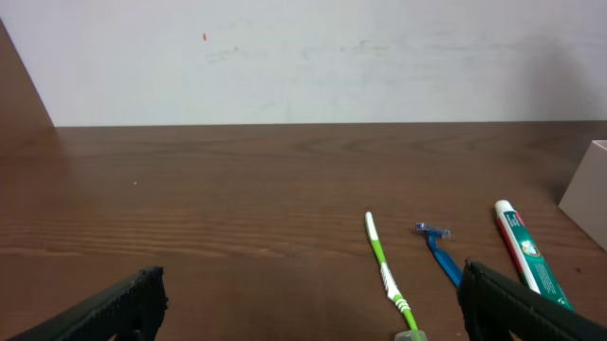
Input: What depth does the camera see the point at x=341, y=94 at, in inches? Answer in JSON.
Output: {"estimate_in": 23.0}
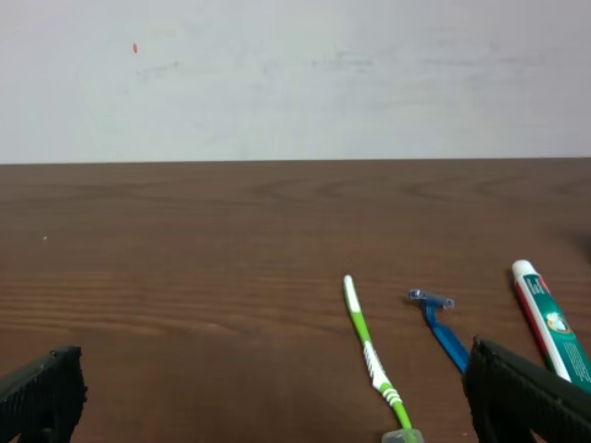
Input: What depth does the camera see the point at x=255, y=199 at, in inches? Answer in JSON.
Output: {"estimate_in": 20.1}
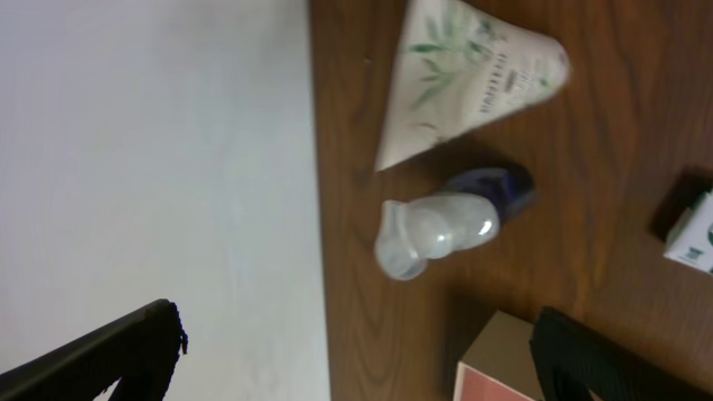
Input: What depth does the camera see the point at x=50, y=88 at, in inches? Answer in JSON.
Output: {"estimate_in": 10.9}
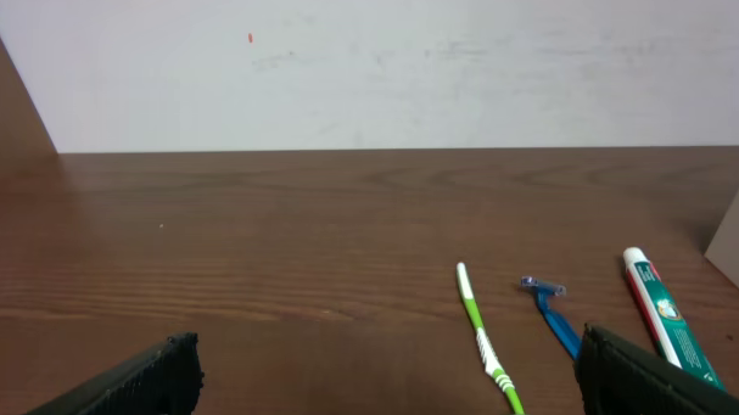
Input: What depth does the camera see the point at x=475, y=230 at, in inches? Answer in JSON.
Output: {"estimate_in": 16.6}
